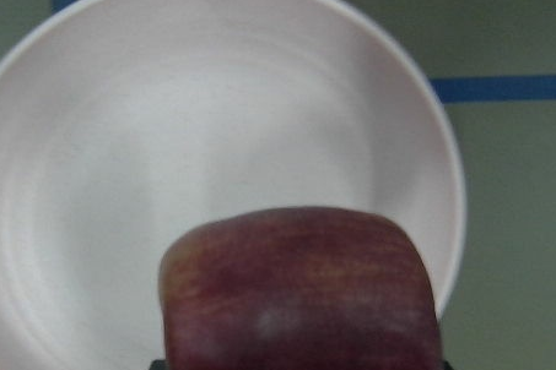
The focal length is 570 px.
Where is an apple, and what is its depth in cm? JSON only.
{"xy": [301, 327], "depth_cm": 12.3}
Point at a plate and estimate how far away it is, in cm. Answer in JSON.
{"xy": [187, 98], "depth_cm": 21.7}
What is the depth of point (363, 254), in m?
0.132
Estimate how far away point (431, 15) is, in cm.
21.8
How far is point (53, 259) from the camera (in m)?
0.231
